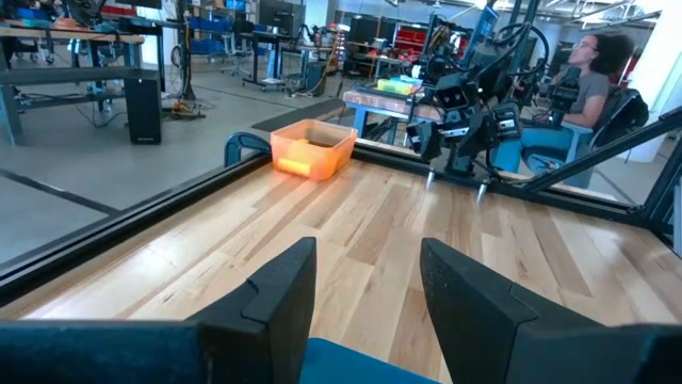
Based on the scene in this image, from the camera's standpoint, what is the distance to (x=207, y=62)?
5.42 m

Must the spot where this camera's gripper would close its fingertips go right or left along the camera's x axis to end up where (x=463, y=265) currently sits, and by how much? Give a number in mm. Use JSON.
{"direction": "right", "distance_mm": 19}

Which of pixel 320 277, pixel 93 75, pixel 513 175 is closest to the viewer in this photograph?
pixel 320 277

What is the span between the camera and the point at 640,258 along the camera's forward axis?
526mm

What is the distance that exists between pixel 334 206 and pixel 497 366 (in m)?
0.48

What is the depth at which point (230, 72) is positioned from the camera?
5669mm

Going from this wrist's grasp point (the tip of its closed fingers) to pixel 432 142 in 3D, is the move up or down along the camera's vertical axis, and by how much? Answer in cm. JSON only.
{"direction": "up", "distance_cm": 11.0}

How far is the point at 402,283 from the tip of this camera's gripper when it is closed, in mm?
297

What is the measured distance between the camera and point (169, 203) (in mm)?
454

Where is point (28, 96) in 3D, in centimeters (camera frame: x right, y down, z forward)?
(-284.2, -89.1, 308.4)

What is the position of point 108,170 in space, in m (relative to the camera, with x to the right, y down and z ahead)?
(-1.728, -0.185, 2.516)

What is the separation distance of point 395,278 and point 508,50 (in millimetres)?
405

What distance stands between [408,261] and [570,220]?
38.5cm

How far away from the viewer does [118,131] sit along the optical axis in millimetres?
3262

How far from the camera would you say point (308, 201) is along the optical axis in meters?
0.55

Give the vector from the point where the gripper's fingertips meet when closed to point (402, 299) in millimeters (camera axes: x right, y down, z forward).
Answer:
(52, 91, 255)

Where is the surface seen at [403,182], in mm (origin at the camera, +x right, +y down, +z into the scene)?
(117, -24, 675)

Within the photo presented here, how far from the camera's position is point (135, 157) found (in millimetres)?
2792

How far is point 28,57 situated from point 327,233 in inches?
160.21

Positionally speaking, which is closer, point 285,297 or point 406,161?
point 285,297

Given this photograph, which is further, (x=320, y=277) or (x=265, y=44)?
(x=265, y=44)

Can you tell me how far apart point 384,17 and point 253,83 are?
7.506ft

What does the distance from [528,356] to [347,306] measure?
0.984ft

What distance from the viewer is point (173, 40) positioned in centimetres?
416.5

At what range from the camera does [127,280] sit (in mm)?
332

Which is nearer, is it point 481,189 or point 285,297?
point 285,297

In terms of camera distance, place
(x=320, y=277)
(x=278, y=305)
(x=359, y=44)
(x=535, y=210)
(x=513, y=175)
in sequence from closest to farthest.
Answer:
(x=278, y=305), (x=320, y=277), (x=535, y=210), (x=513, y=175), (x=359, y=44)
